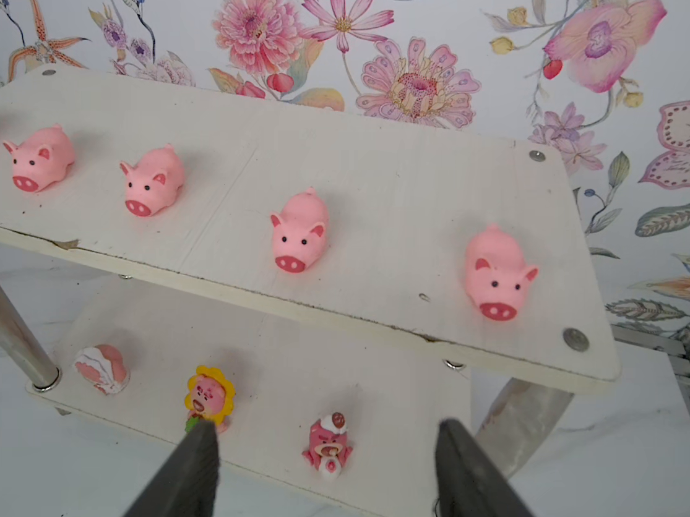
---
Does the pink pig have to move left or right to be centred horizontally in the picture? left
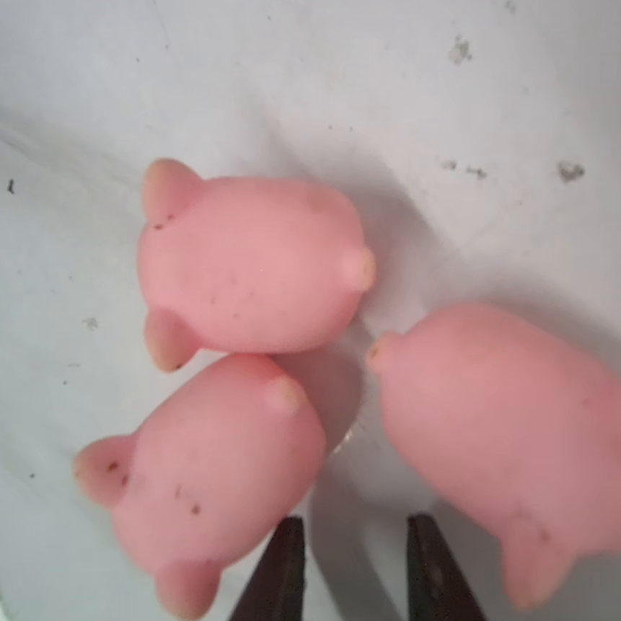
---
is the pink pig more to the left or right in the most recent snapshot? left
